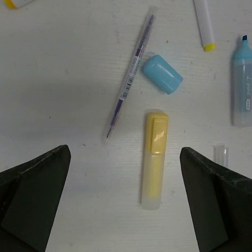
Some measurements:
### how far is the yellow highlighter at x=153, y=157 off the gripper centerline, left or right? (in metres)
0.03 to the right

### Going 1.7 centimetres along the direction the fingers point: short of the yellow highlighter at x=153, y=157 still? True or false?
True.

